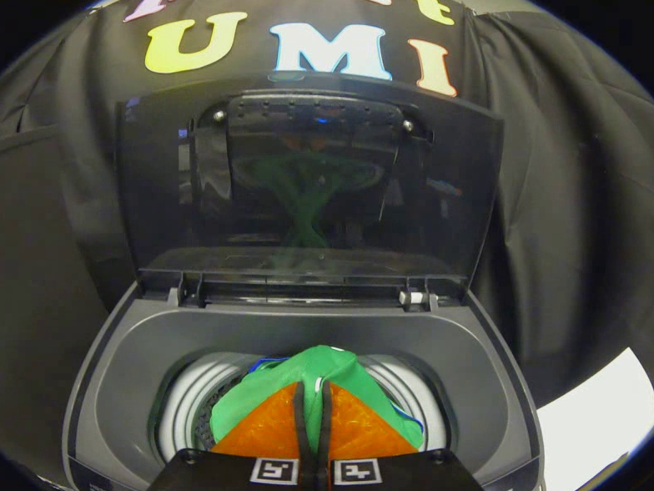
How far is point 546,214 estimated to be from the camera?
61.6cm

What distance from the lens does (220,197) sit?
0.672 feet

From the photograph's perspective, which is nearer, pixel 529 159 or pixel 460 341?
pixel 460 341

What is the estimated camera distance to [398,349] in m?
0.245

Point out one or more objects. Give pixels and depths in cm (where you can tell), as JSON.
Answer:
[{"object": "grey top-loading washing machine", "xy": [128, 366], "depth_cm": 16.3}, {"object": "white sheet", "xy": [596, 425]}, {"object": "green garment", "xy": [279, 379]}]

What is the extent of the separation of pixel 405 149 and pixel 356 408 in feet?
0.673

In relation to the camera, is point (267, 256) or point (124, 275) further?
point (124, 275)

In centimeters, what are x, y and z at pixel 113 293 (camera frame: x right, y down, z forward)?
(-69.8, 15.3, 67.9)

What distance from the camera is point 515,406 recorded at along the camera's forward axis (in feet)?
0.461

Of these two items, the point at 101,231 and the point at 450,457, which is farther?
the point at 101,231

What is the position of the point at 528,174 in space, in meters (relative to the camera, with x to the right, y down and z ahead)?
(0.621, -0.279, 0.651)

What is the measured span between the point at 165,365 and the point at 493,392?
29.9 cm

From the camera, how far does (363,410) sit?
0.097 meters

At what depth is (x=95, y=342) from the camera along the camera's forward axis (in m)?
0.148

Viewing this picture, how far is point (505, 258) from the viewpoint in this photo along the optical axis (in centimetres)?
71.8

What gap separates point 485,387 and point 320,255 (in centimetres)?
20.3

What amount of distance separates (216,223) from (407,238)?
0.166 meters

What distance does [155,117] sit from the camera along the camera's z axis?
16.5 cm
